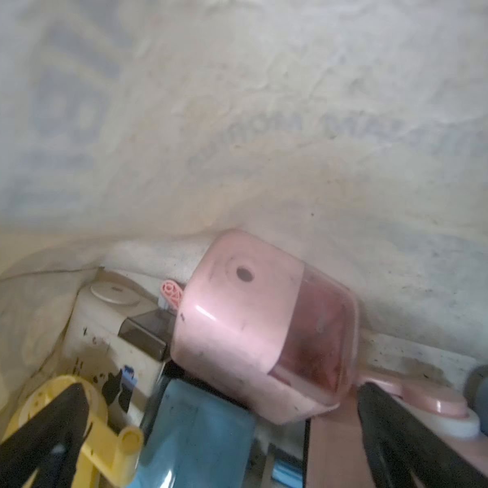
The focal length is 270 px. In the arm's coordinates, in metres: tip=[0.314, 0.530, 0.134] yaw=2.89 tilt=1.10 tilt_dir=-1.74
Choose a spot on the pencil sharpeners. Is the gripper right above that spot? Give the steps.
Pencil sharpeners: pixel (263, 334)
Going straight down, the gripper lands at: (238, 416)
Offset right in the image ≈ 0.016 m
Offset up in the image ≈ 0.023 m
Image right, in the arm's axes = (cos(yaw), sin(yaw)) = (cos(2.89), sin(2.89)) = (-0.969, 0.249)
Image up, in the arm's axes = (-sin(yaw), cos(yaw)) = (-0.249, -0.969)
Move = offset right × image right + offset up × image up = 0.016 × (-0.969, 0.249) + 0.023 × (-0.249, -0.969) = (-0.021, -0.018) m
Goal = tip + move = (0.314, 0.530) + (-0.021, -0.018) = (0.293, 0.512) m
Distance to move = √((-0.021)² + (-0.018)²) = 0.028 m
Lined up (within 0.02 m)? 0.028 ≥ 0.02, so no
